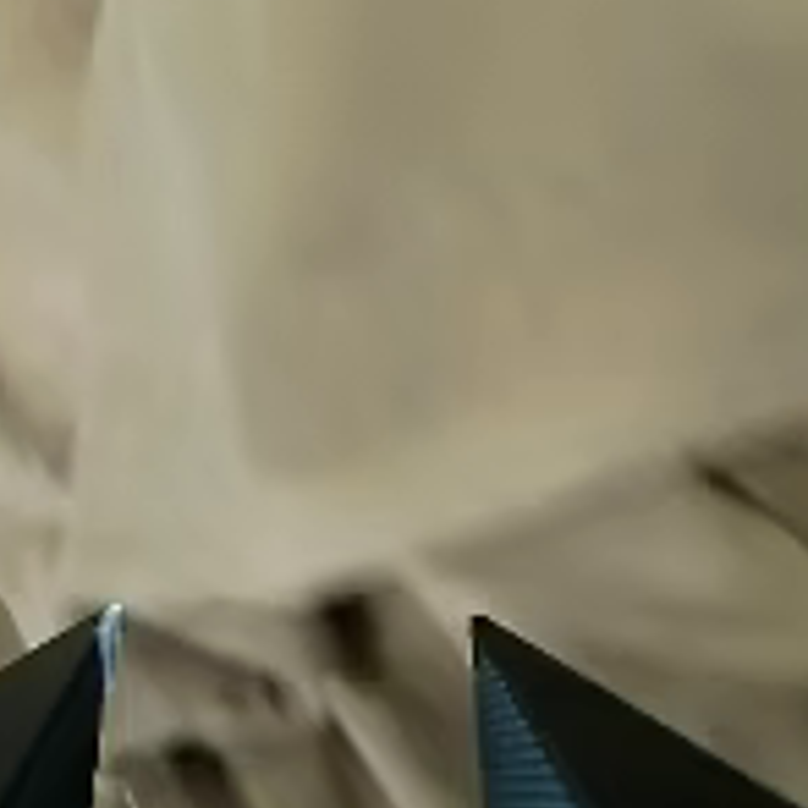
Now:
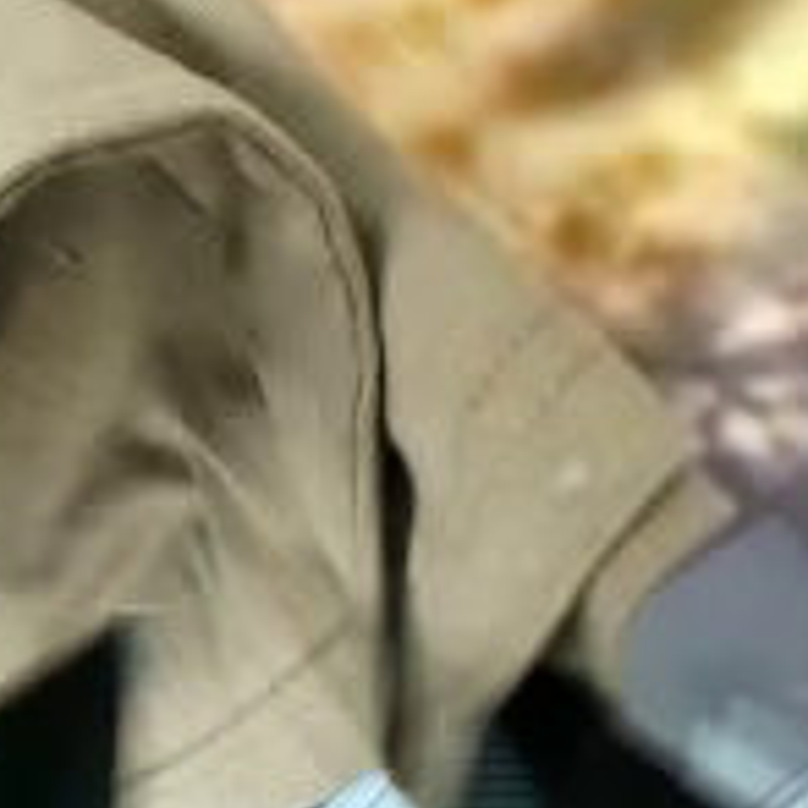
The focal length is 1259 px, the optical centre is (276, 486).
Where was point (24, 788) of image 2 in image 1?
on the gripper
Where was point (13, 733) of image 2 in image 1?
on the gripper
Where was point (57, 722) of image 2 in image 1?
on the gripper
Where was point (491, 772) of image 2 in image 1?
on the gripper
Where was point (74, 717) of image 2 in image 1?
on the gripper
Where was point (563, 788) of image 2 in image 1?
on the gripper
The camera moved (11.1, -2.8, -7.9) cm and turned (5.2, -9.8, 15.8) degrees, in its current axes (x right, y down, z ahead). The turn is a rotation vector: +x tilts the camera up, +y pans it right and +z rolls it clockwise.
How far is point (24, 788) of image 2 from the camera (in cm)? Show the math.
Same point in image 1: it moves with the camera, so can't triangulate
Depth by eye: about 13.7 cm
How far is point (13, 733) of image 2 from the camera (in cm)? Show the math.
Same point in image 1: it moves with the camera, so can't triangulate
Depth by eye: about 15.1 cm
